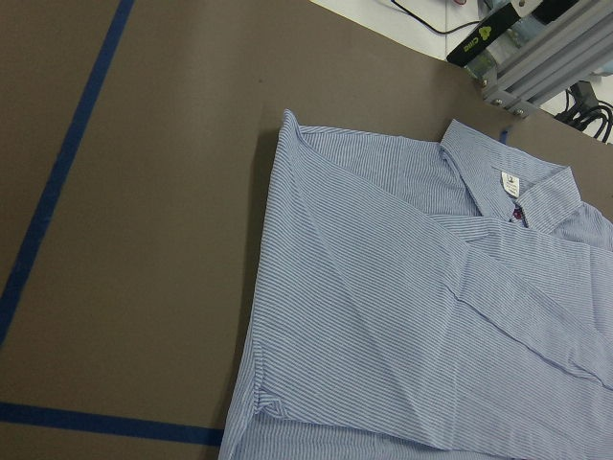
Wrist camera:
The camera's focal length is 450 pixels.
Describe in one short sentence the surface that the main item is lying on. It is a flat brown surface marked with dark blue lines.
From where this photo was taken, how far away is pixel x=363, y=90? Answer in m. Approximately 0.439 m
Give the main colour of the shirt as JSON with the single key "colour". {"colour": "light blue"}
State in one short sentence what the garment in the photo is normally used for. It is worn on the upper body as clothing.
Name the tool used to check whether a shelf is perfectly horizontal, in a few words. A spirit level
